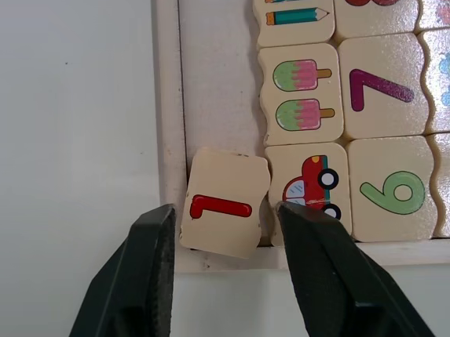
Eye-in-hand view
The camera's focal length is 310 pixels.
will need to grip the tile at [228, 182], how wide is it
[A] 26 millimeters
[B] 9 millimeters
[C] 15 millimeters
[A] 26 millimeters
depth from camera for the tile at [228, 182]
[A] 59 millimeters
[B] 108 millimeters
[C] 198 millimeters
[B] 108 millimeters
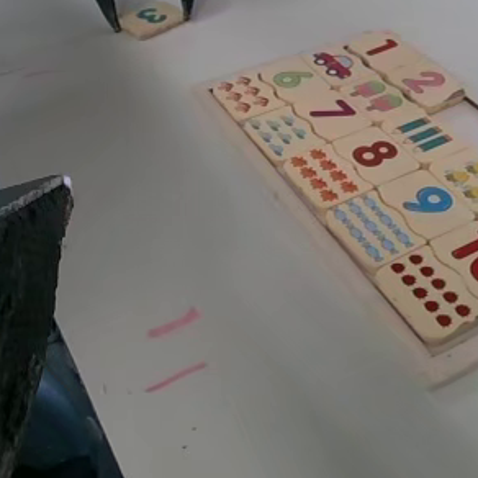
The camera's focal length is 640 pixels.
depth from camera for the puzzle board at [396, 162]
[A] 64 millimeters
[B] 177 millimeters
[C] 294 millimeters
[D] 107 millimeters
[C] 294 millimeters
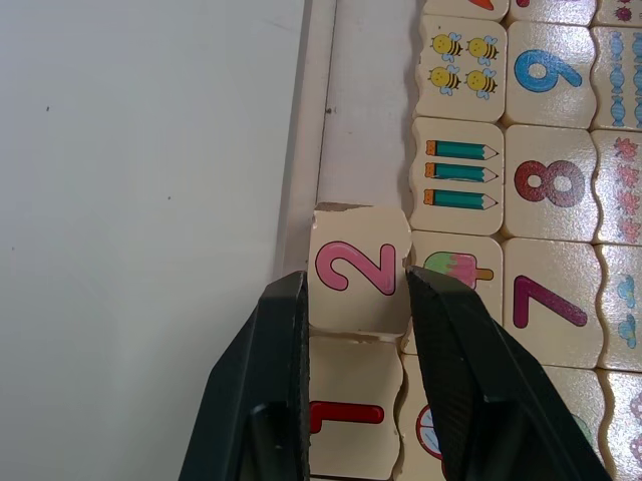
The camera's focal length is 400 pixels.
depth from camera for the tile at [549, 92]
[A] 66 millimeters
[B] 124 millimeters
[B] 124 millimeters
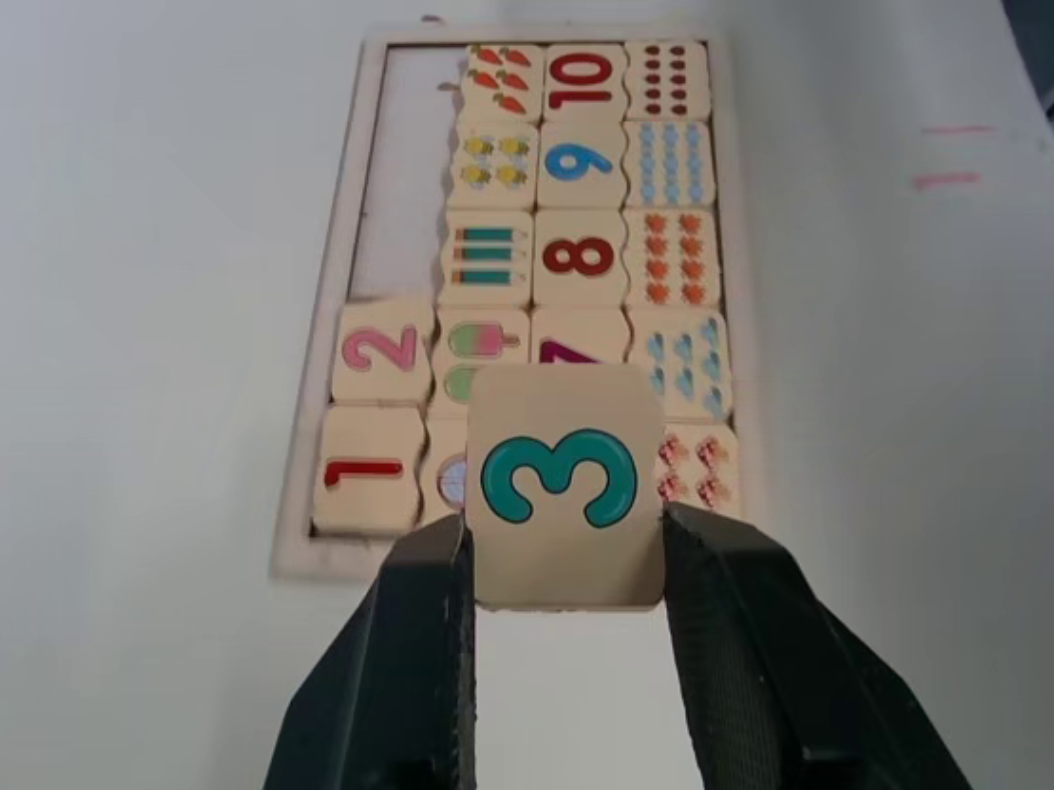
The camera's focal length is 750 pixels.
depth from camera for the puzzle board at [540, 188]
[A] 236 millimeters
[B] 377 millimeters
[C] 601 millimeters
[A] 236 millimeters
